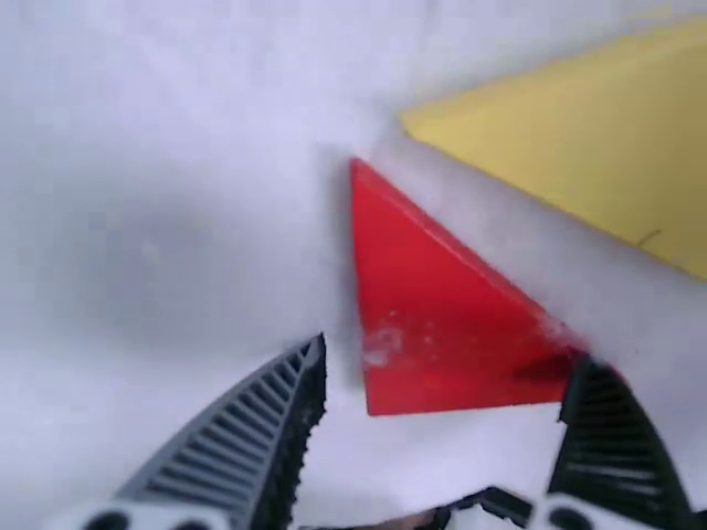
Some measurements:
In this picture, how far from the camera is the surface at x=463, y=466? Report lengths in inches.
6.1 in

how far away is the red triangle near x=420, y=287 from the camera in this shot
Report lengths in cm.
10.8 cm

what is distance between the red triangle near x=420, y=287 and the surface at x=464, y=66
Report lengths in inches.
1.8 in

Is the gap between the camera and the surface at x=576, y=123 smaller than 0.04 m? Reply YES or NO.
NO

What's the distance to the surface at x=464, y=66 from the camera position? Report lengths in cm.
8.7 cm

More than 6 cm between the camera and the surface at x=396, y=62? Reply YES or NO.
YES

